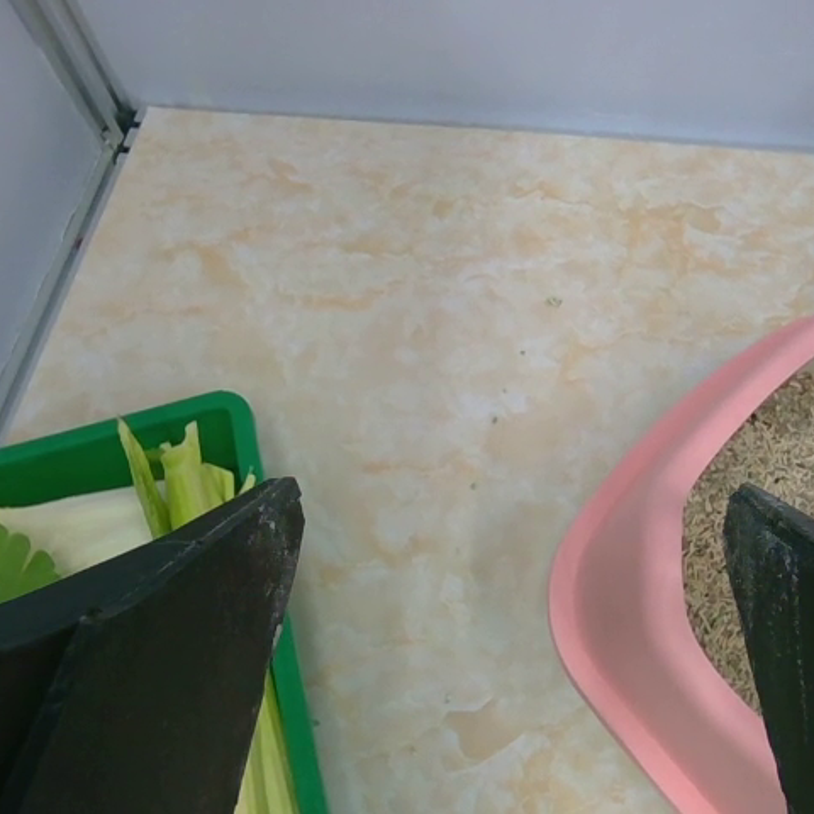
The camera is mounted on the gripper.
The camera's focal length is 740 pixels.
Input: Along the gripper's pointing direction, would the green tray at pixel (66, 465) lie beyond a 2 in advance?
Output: Yes
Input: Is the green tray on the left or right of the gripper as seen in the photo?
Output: Left
